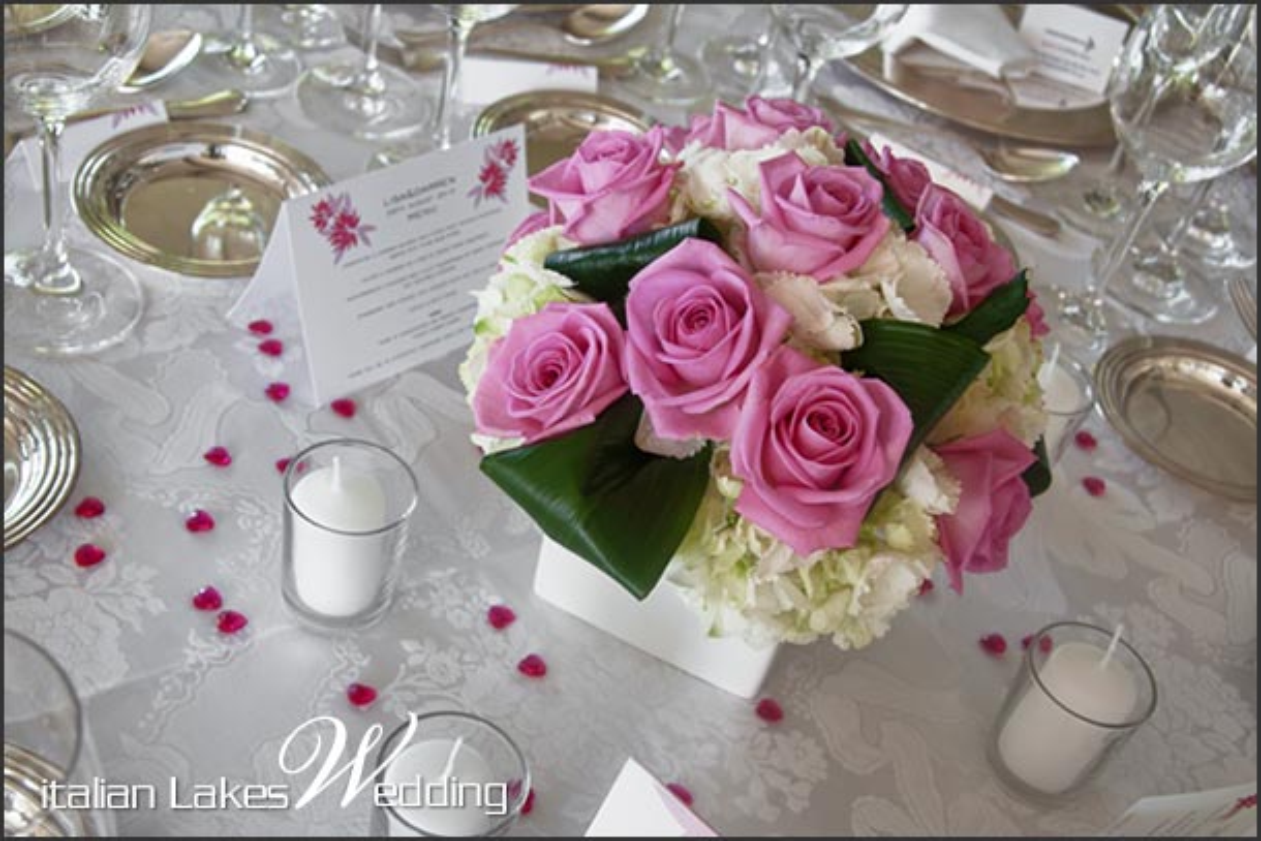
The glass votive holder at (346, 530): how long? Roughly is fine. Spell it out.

Eight centimetres.

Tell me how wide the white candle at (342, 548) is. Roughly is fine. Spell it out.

Four centimetres.

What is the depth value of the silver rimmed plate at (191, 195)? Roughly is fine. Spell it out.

One hundred fifteen centimetres.

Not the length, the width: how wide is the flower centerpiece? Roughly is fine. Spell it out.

Twenty-three centimetres.

